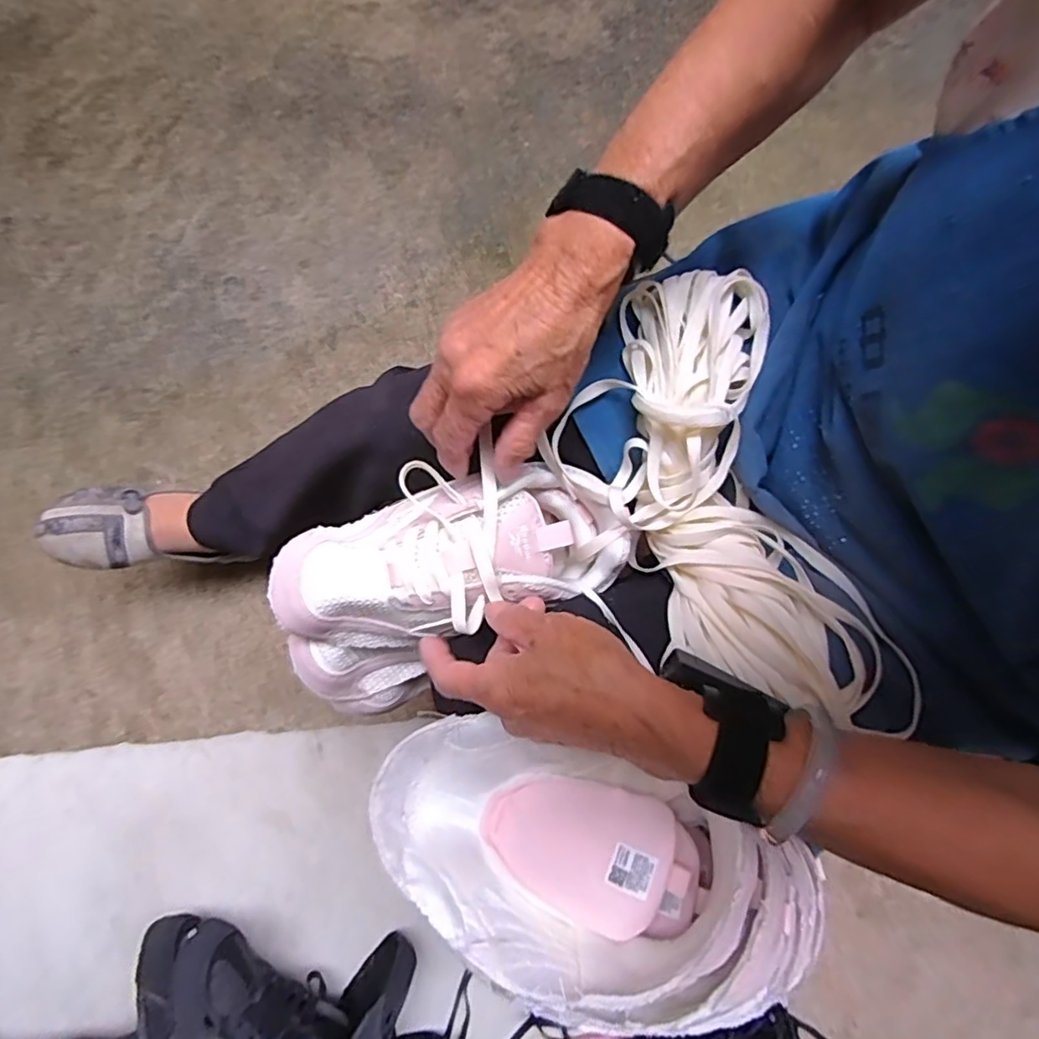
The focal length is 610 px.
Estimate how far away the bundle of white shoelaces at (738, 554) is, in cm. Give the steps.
Endpoints: (670, 276), (850, 729)
True size ≈ 30.6 cm
Size in the image = √((850 - 670)² + (729 - 276)²) = 487 px
Depth = focal length · true size / size in the image = 610 · 30.6 / 487 = 38.3 cm
